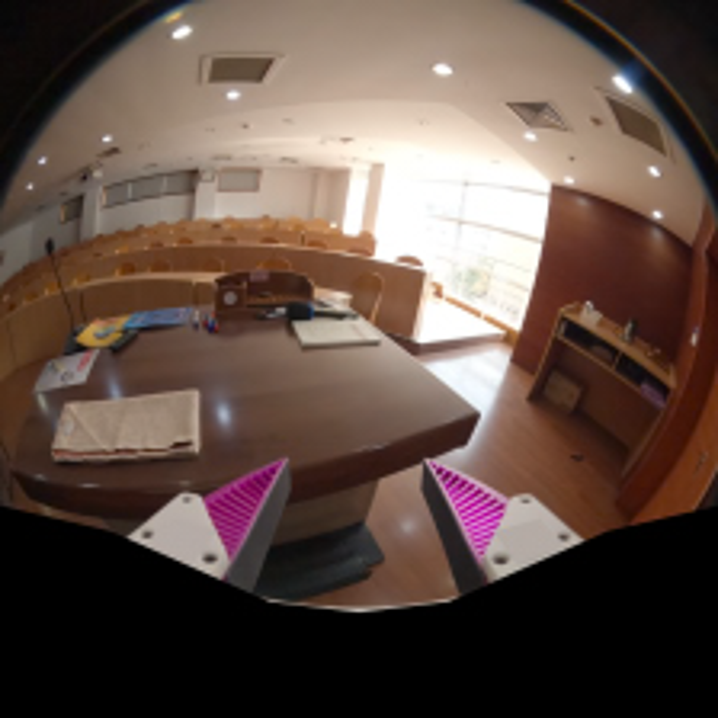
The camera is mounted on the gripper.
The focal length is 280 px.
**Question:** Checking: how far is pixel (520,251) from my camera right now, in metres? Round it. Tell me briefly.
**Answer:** It's roughly 3.7 m from the lens.

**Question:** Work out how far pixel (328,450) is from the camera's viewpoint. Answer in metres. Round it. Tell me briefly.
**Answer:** That's 0.5 m.

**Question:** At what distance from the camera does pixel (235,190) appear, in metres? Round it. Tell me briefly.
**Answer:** Maybe 5.7 m.

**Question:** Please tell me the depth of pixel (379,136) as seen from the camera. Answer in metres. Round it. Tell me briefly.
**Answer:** 2.9 m from the camera.

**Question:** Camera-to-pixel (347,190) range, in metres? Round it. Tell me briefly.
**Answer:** The depth is 6.1 m.

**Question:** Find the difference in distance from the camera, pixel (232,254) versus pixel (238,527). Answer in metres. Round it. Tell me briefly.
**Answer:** Something like 3.0 m.

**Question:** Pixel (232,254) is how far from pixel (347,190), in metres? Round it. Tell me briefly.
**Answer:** 4.4 m

